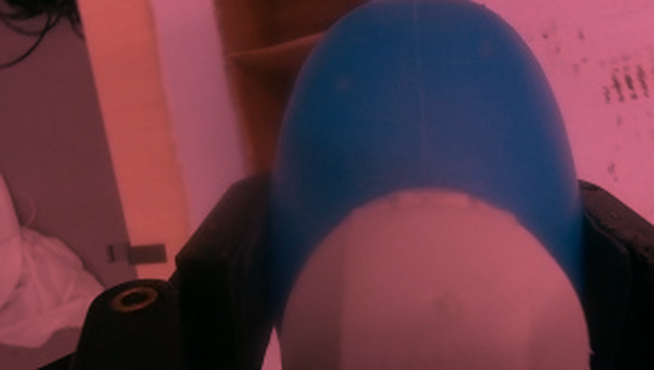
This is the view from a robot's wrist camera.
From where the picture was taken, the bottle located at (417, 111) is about seventy-seven millimetres away.
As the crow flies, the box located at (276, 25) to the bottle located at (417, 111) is four hundred nine millimetres.
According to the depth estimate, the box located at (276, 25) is four hundred fifty-eight millimetres from the camera.
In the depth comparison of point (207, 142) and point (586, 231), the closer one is point (586, 231).
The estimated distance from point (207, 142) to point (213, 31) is one hundred nine millimetres.
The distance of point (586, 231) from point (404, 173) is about thirty-eight millimetres.
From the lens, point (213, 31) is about four hundred eighty-six millimetres away.
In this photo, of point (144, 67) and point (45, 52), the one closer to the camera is point (144, 67).
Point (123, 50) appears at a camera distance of five hundred nineteen millimetres.
